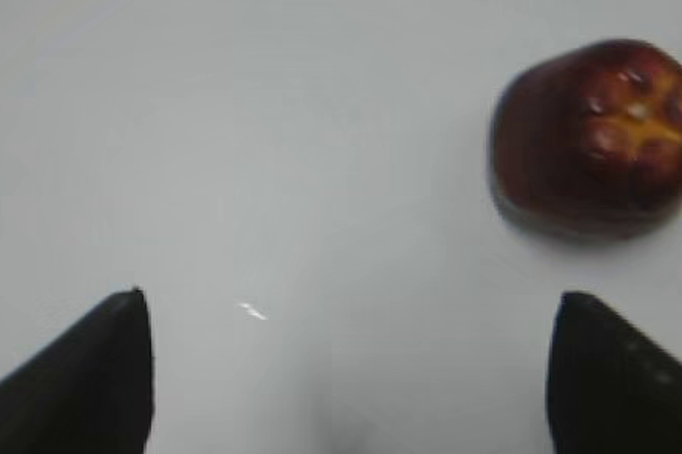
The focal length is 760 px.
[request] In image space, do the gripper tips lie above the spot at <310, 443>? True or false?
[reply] True
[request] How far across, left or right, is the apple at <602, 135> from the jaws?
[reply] Right 6.8 centimetres
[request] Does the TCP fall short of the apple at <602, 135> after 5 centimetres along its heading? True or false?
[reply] True
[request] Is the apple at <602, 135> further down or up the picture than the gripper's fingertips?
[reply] Up
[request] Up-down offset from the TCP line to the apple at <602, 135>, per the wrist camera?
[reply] Up 0.6 centimetres
